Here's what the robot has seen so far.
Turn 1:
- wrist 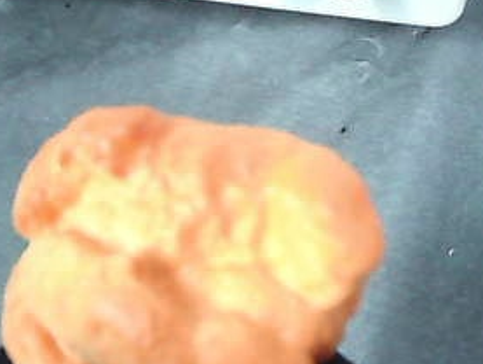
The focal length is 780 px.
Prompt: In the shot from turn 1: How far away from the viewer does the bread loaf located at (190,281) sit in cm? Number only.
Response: 9.7

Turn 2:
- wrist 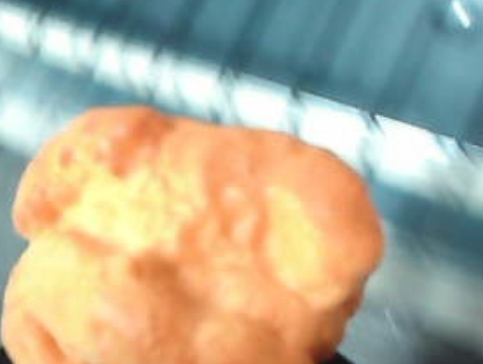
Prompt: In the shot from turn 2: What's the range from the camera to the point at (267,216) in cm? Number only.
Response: 10.2

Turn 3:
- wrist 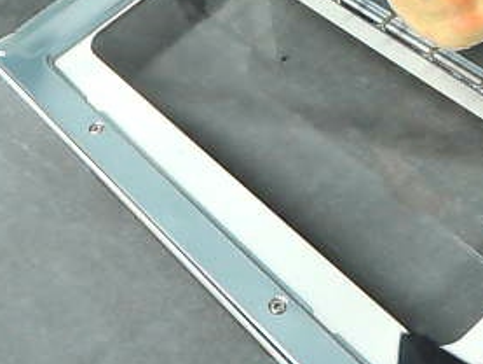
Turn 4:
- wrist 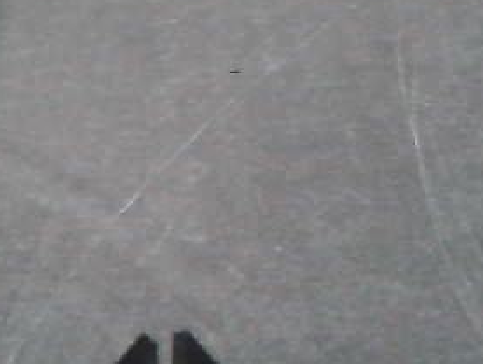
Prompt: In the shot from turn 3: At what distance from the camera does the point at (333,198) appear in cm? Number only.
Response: 36.6

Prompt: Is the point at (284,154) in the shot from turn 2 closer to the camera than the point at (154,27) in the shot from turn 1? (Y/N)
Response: Y

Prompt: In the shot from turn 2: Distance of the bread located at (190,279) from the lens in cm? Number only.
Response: 9.7

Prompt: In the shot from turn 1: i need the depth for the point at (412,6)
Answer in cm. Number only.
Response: 27.8

